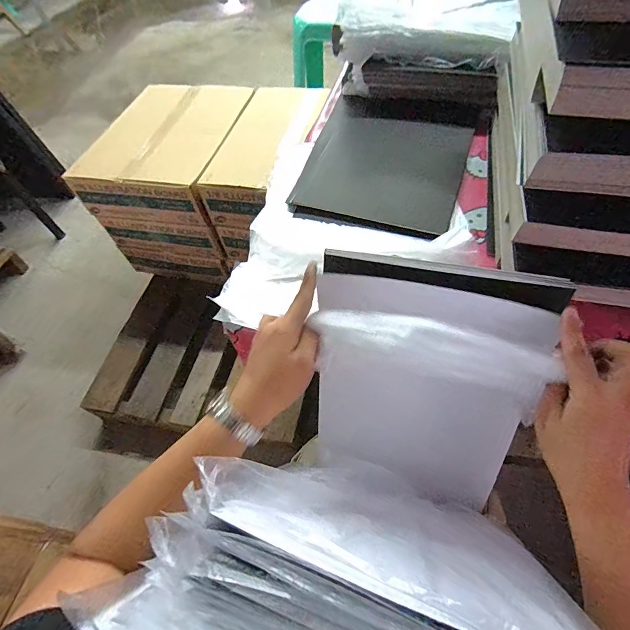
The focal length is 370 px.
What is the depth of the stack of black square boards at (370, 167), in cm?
68.8
